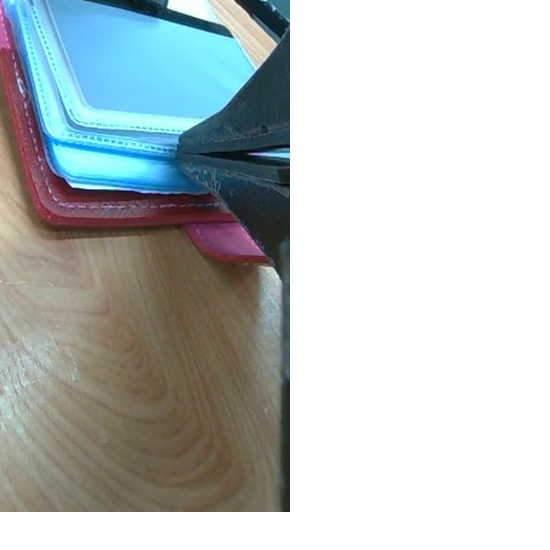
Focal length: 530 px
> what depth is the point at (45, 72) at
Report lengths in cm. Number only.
13.0
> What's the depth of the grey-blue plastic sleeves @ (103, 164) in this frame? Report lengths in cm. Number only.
12.5
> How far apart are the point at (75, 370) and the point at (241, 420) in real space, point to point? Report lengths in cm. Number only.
3.6
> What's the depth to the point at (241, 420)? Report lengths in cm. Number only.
11.4
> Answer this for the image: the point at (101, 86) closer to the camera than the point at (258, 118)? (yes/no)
no
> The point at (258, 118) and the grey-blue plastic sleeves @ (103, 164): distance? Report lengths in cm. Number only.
4.8
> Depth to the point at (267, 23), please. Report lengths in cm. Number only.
29.3
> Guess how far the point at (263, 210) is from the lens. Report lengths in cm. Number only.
8.6
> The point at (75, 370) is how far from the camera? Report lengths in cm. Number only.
10.4
